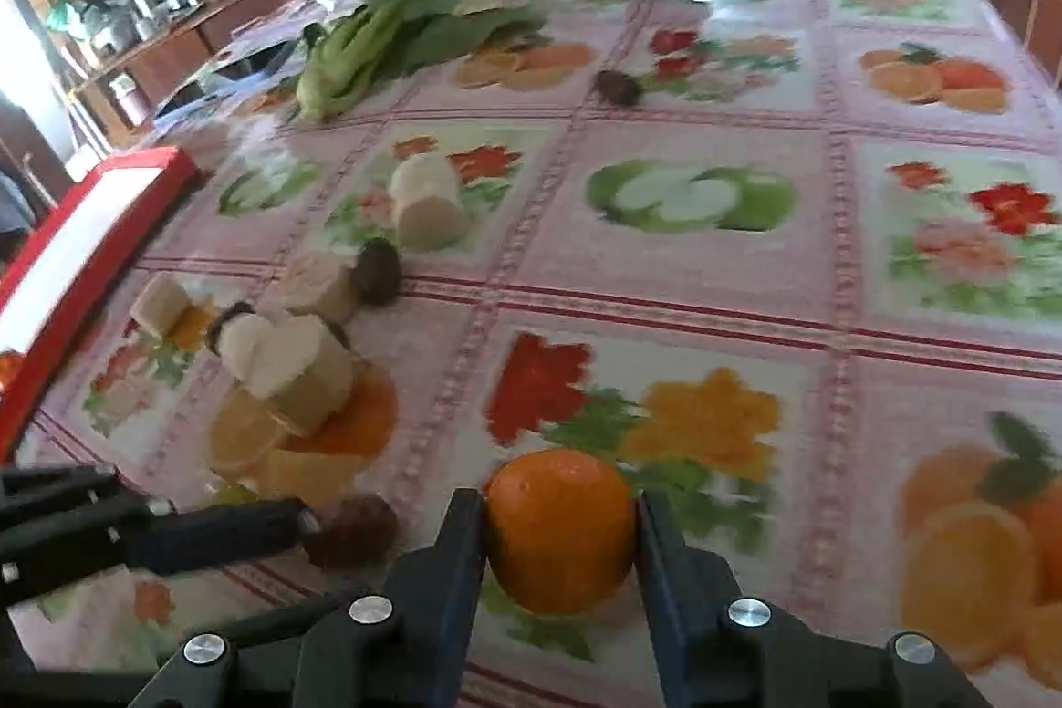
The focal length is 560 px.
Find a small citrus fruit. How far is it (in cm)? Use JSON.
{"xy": [563, 543], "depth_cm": 10.0}
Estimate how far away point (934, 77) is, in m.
0.217
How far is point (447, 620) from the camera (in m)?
0.077
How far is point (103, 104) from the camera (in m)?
1.447
